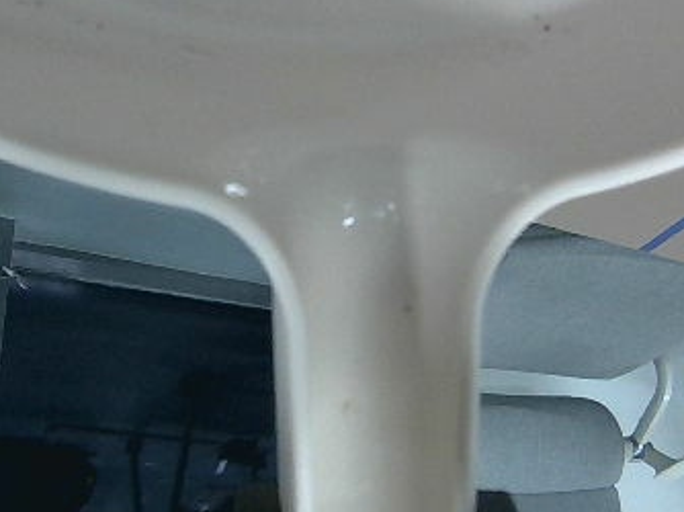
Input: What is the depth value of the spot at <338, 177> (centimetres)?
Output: 15
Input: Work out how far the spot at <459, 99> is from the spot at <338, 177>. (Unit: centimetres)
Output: 3
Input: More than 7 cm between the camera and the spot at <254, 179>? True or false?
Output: True
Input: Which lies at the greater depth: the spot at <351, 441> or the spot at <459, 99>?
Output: spot at <459, 99>
